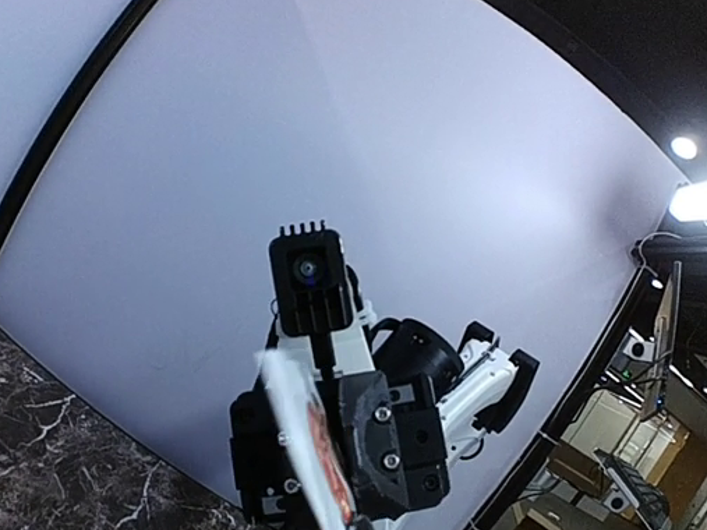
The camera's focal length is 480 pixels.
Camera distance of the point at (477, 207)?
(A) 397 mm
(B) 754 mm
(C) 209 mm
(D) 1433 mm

B

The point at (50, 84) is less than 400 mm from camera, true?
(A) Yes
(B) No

B

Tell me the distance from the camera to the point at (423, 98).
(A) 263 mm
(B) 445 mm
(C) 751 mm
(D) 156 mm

C

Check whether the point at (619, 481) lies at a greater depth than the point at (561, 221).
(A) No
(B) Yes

A

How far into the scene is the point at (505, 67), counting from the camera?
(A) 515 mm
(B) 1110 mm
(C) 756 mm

C

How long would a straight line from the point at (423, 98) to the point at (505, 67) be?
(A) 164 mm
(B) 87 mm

A

